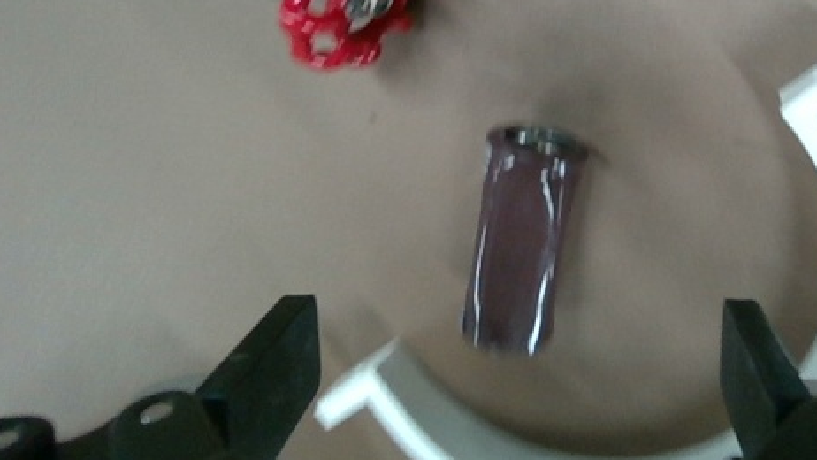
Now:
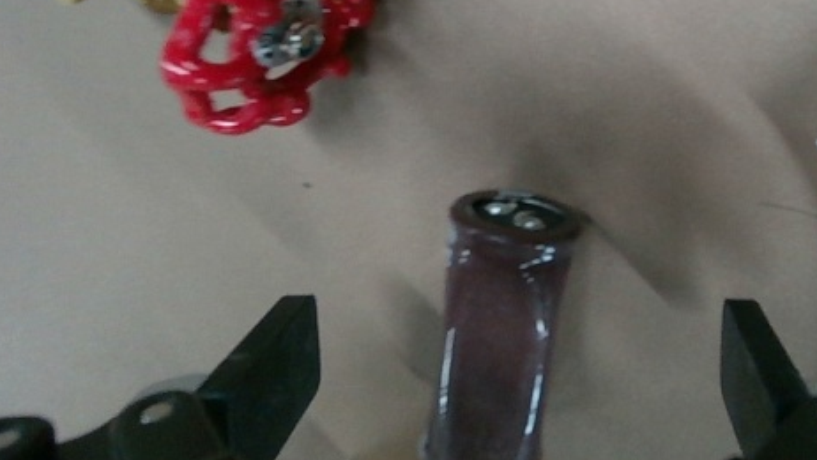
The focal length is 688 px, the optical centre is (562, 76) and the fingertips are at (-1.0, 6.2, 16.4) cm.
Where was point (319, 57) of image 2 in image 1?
[389, 14]
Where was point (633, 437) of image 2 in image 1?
[625, 325]
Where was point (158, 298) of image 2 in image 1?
[252, 205]
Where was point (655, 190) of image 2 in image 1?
[648, 127]
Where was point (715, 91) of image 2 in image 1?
[698, 48]
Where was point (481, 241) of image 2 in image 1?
[510, 160]
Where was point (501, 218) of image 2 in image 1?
[526, 145]
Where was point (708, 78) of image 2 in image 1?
[692, 38]
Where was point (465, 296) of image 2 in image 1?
[497, 202]
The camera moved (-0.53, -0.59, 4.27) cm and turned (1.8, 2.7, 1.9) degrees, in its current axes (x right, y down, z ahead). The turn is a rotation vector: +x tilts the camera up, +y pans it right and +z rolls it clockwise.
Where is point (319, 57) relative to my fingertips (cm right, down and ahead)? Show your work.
Match in image 1: (389, 14)
Lens distortion: small
With the camera's turn undone = (389, 14) rotated by (-1.8, -2.7, -1.9) degrees = (353, 41)
Shift in x = 353 - 319 = 34 px
Pixels from centre = 353 - 562 = -209 px
Depth = (focal length * move right - pixels from centre * move ahead) / shift = (688 * (-0.53) - (-209) * 4.27) / 34 = (-364.64 - (-892.43)) / 34 = 527.79 / 34 = 15.5 cm
Right of the camera = (x - centre x) * depth / focal length = (319 - 562) * 15.5 / 688 = -5.5 cm
Down from the camera = (y - centre y) * depth / focal length = (57 - 76) * 15.5 / 688 = -0.4 cm
From the fingertips = (right, down, depth) - fingertips = (-5.5, -0.4, 15.5) - (-1.0, 6.2, 16.4) = (-4.5, -6.6, -0.9) cm
Between the fingers? no
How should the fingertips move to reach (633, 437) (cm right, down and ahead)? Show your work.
Match in image 1: (625, 325)
Lens distortion: small
With the camera's turn undone = (625, 325) rotated by (-1.8, -2.7, -1.9) degrees = (602, 347)
Shift in y = 347 - 437 = -90 px
Pixels from centre = 347 - 76 = 271 px
Depth = (focal length * move down - pixels from centre * move ahead) / shift = (688 * (-0.59) - 271 * 4.27) / (-90) = (-405.92 - 1157.17) / (-90) = -1563.09 / (-90) = 17.4 cm
Right of the camera = (x - centre x) * depth / focal length = (633 - 562) * 17.4 / 688 = 1.8 cm
Down from the camera = (y - centre y) * depth / focal length = (437 - 76) * 17.4 / 688 = 9.1 cm
From the fingertips = (right, down, depth) - fingertips = (1.8, 9.1, 17.4) - (-1.0, 6.2, 16.4) = (2.8, 2.9, 1.0) cm
Between the fingers? no
